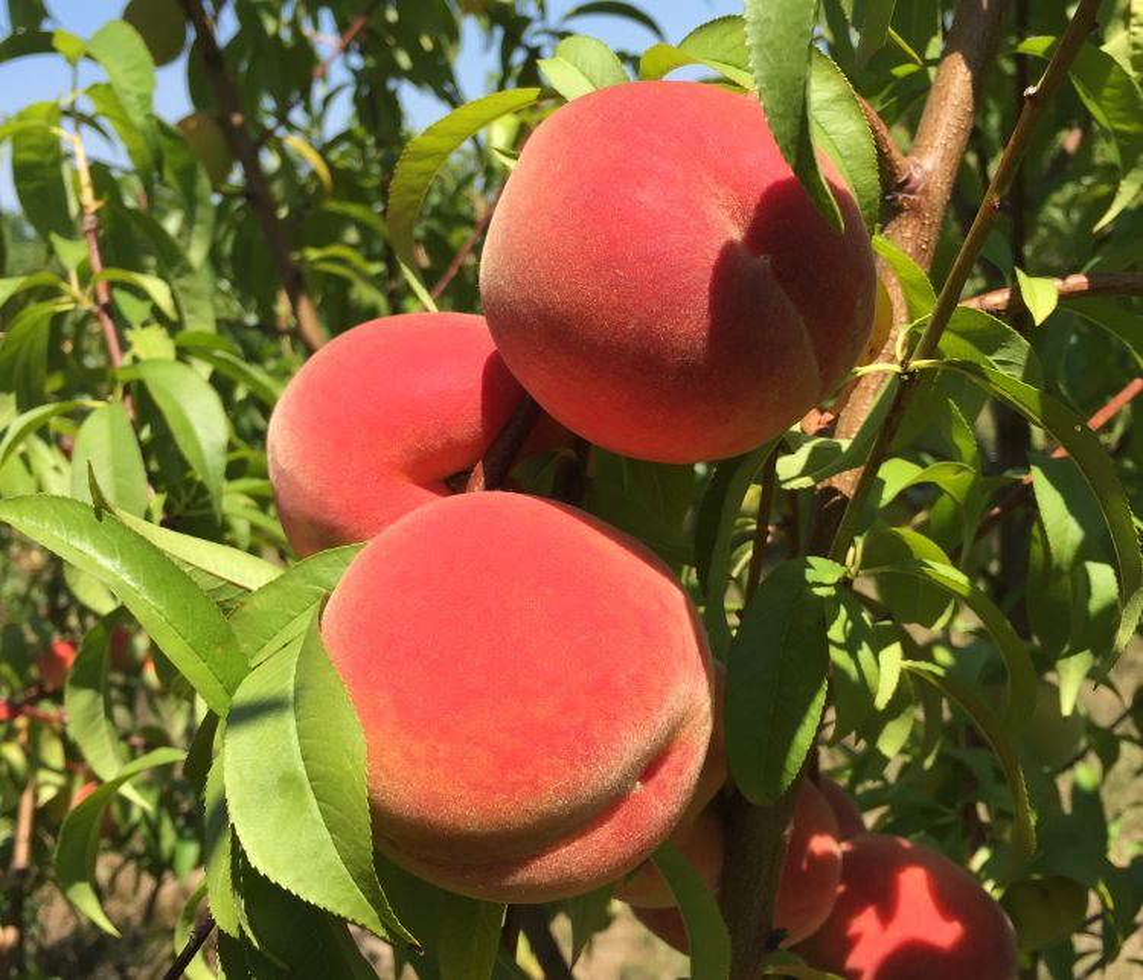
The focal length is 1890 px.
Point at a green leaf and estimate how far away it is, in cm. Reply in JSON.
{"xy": [305, 785], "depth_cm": 36.4}
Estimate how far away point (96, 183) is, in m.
0.716
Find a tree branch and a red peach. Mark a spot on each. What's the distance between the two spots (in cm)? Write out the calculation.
Tree branch: pixel (93, 250), depth ≈ 70.0 cm
Red peach: pixel (520, 694), depth ≈ 37.4 cm
Offset across the image ≈ 21.1 cm
Depth offset = 70.0 - 37.4 = 32.6 cm
Straight-line distance = sqrt(offset across the image^2 + depth offset^2) = sqrt(21.1^2 + 32.6^2) = 38.8 cm
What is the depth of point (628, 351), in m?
0.392
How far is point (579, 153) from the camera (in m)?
0.405
